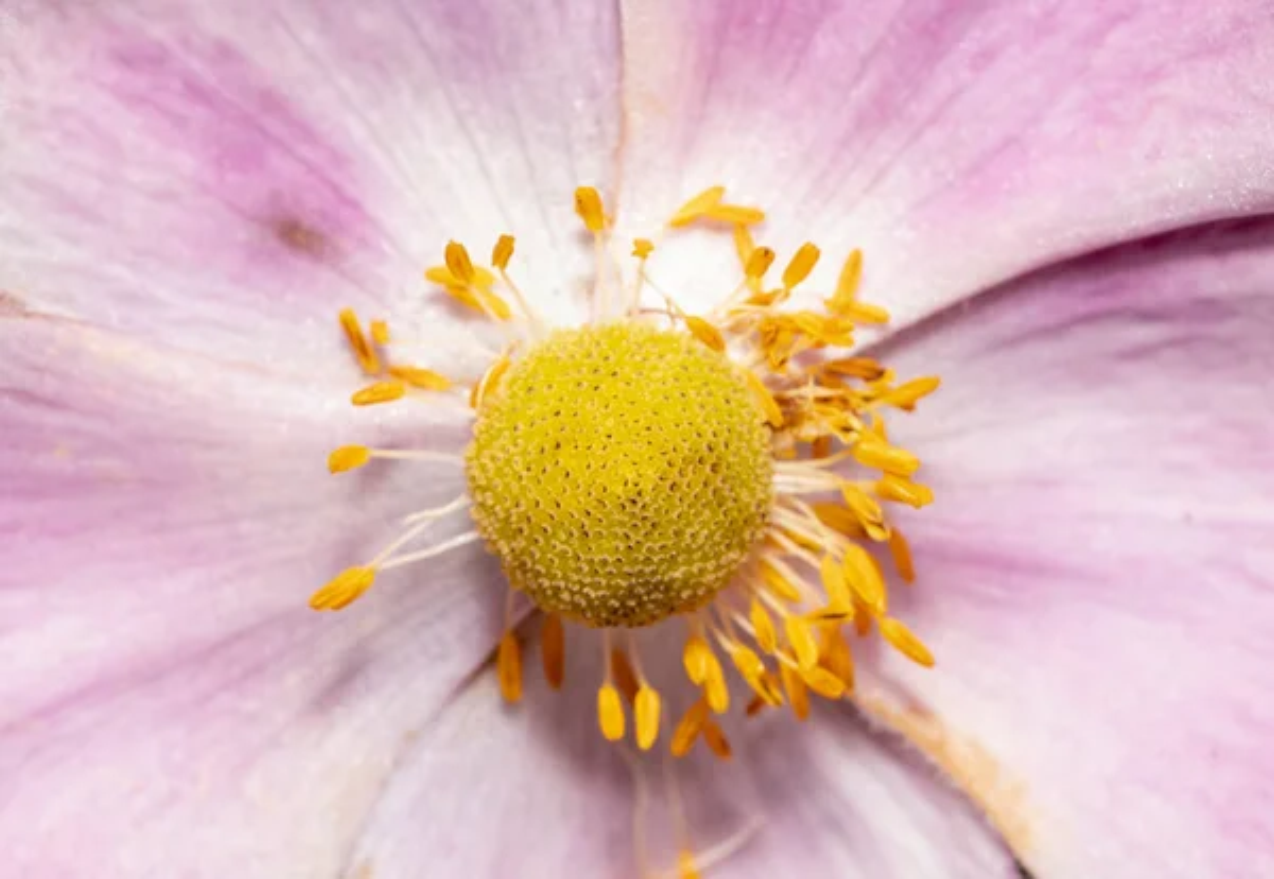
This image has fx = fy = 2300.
(1) Give the depth of the textured yellow dome located at (621, 474) relative to the camera. Answer in centimeters. A rough figure will do.
Solution: 5
(2) Camera-to-cluster of stamens located at (803, 489) range in centimeters? A rough figure will do.
Solution: 6
(3) Compute the depth of the spot at pixel (81, 631) in camera coordinates. Answer in centimeters. A rough figure will do.
Solution: 6
(4) Let me know the depth of the spot at pixel (332, 342). Answer in centimeters. A rough figure will do.
Solution: 6
(5) What's the range from the camera to the spot at pixel (238, 451) in centimeters? A rough figure will do.
Solution: 6
(6) Distance of the spot at pixel (238, 451) relative to the textured yellow dome located at (621, 474) in centimeters? A rough figure will do.
Solution: 1
(7) Give the 3D distance separating the cluster of stamens located at (803, 489) and the spot at pixel (81, 631). Answer in centimeters. A rough figure will do.
Solution: 2
(8) What's the distance between the spot at pixel (992, 43) and the spot at pixel (332, 342) in centimeters? A rough figure will do.
Solution: 2
